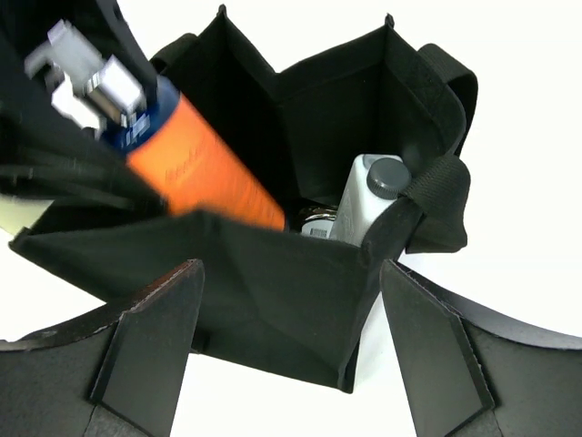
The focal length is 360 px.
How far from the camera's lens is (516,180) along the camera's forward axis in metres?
0.550

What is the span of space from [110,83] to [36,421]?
16.1 centimetres

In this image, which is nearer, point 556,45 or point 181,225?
point 181,225

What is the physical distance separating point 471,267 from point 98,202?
455 mm

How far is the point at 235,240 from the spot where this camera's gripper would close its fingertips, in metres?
0.058

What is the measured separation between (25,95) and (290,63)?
64.9 cm

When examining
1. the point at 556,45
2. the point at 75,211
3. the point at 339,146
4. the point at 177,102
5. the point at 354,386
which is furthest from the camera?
the point at 556,45

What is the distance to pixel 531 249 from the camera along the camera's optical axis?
0.488 metres

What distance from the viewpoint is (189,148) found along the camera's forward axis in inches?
7.61

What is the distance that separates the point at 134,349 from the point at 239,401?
1.206ft

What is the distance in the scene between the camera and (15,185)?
0.179 m

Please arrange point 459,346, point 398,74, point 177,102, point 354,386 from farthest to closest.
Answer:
point 354,386 > point 398,74 > point 177,102 > point 459,346

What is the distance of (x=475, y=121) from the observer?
0.617 meters

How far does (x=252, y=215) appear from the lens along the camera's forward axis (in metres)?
0.242

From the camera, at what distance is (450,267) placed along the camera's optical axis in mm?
482

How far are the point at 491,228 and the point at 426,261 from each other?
0.112 m

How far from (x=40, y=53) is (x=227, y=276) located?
153mm

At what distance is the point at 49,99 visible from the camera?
0.506 feet

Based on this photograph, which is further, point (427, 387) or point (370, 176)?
point (370, 176)

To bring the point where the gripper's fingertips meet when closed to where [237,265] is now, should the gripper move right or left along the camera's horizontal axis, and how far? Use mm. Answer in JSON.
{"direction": "left", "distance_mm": 33}

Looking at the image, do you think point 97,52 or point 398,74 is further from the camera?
point 398,74

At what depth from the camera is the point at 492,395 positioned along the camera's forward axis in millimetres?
65

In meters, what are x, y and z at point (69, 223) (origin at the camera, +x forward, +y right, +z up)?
(0.216, -0.138, -0.001)

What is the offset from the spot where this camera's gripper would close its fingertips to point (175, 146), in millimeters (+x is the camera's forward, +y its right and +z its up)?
(38, -61, 60)

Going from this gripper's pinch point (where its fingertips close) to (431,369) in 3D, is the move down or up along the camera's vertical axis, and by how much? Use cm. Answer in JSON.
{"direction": "down", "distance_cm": 2.0}

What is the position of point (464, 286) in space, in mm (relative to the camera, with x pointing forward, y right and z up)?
(467, 224, -84)

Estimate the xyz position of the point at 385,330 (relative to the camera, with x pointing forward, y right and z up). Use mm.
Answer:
(441, 112, -134)
